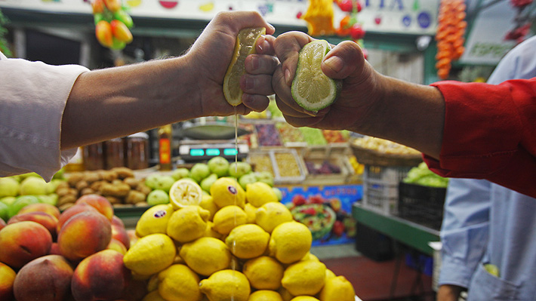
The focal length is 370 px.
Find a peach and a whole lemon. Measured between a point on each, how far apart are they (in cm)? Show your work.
Peach: at (84, 235), depth ≈ 50.5 cm
Whole lemon: at (150, 254), depth ≈ 49.4 cm
Offset across the image ≈ 9.8 cm
Depth offset = 50.5 − 49.4 = 1.1 cm
Total distance = √(offset across the image² + depth offset²) = √(9.8² + 1.1²) = 9.9 cm
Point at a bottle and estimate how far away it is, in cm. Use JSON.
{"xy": [164, 147], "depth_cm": 128.2}
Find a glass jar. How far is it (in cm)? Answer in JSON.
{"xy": [137, 151], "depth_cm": 127.1}
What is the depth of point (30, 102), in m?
0.420
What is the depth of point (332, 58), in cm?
42.2
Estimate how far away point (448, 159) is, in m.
0.490
